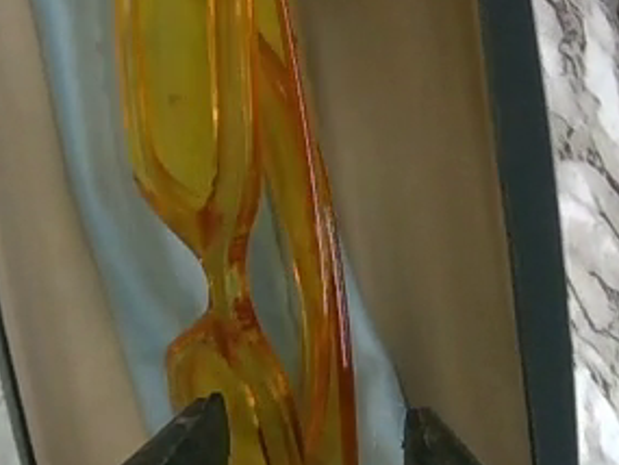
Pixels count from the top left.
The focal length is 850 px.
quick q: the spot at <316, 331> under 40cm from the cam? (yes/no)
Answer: yes
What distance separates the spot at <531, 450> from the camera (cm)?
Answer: about 12.7cm
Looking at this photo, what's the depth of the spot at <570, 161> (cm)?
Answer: about 21.6cm
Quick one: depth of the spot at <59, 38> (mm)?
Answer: about 178mm
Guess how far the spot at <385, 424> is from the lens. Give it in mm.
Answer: about 169mm
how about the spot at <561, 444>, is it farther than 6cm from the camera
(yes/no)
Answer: yes
